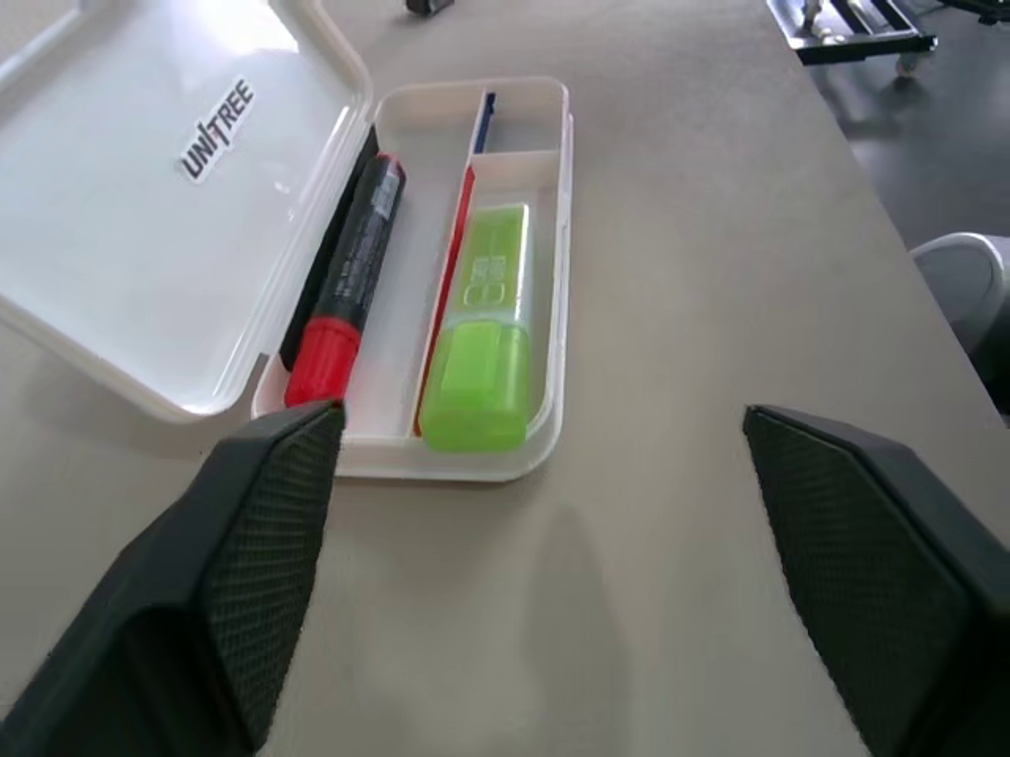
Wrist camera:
The green highlighter appears at a camera distance of 6 inches.
The span of the green highlighter from edge to edge is 1 inch.
The 3D distance between the red marker near x=332, y=339 and the green highlighter near x=475, y=406 comes to 2 inches.
